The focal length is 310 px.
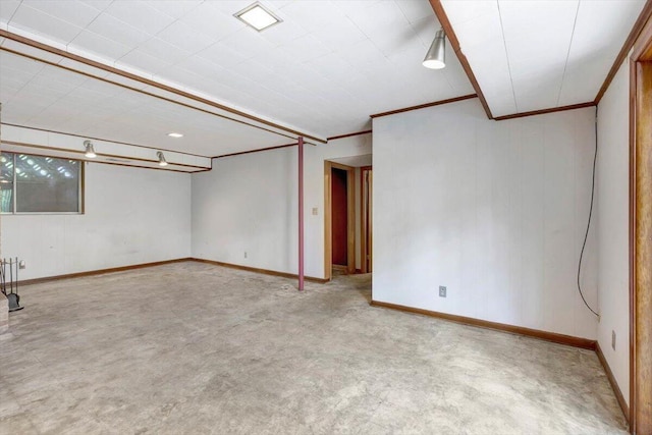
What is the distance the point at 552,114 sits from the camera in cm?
310

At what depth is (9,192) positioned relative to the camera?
5402mm

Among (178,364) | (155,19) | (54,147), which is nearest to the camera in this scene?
(155,19)

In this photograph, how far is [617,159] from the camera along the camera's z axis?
2.23 m

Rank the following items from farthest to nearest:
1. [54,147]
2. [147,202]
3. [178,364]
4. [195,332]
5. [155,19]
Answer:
[147,202], [54,147], [195,332], [178,364], [155,19]

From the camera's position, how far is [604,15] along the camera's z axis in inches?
64.5

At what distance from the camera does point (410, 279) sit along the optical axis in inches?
155

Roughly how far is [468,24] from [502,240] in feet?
7.73

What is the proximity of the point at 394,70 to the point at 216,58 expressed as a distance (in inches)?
61.2

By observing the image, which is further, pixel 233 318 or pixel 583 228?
pixel 233 318

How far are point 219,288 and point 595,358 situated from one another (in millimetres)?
4799

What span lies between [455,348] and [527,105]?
7.86 feet

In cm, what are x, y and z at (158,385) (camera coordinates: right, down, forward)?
(-125, 126, 234)

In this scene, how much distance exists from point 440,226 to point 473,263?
54cm

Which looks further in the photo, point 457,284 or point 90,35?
point 457,284

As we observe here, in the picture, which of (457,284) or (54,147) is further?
(54,147)

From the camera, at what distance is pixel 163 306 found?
429 cm

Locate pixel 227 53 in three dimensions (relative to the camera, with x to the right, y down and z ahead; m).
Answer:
(-0.79, -1.32, 2.52)

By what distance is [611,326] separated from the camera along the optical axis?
2.40 meters

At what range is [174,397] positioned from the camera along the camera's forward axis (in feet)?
7.18

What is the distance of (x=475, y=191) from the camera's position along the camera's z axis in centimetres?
351

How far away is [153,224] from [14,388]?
18.1 feet

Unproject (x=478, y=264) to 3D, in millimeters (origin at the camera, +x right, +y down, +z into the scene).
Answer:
(1689, 520, 3477)
